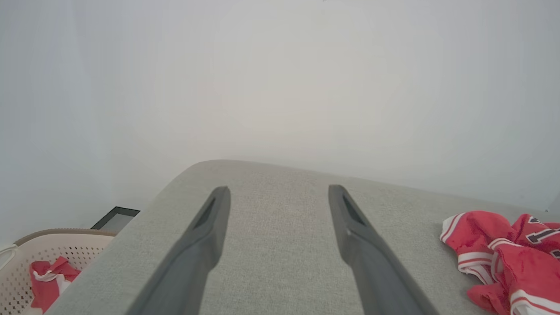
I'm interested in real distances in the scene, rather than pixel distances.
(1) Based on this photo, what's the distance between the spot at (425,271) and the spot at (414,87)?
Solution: 41.7 centimetres
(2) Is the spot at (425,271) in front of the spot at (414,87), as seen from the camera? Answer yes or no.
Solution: Yes
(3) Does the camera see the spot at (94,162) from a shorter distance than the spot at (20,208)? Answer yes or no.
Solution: No
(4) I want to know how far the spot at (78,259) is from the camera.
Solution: 64.9 centimetres
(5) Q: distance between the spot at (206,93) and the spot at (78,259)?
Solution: 56.0 centimetres
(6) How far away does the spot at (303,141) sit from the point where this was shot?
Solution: 63.9 centimetres
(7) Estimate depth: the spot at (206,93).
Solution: 59.5 centimetres
